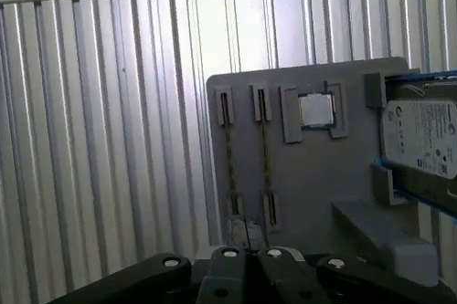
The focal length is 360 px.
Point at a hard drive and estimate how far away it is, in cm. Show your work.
Location: (443, 138)
Opposite edges: (443, 74), (446, 211)
Size in pixels = sqrt((446 - 443)**2 + (211 - 74)**2) = 137 px
Physical size ~ 10.3 cm
Depth = focal length * physical size / size in pixels = 360 * 10.3 / 137 = 27.1 cm
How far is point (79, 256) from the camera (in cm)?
38.2
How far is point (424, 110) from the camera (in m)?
0.286
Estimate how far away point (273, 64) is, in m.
0.372
